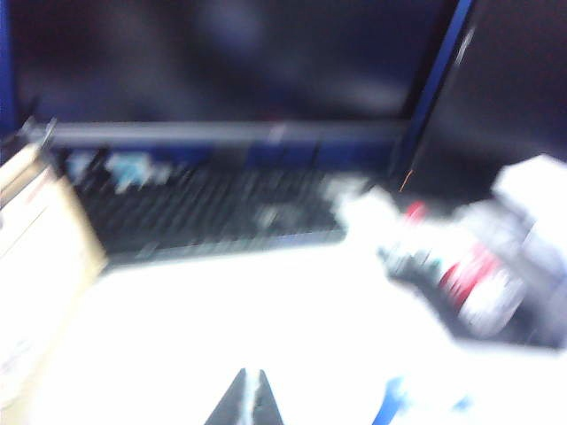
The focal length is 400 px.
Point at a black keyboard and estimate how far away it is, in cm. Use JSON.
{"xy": [207, 212], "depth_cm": 54.8}
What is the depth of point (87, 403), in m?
0.338
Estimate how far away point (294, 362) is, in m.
0.431
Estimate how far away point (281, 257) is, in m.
0.576
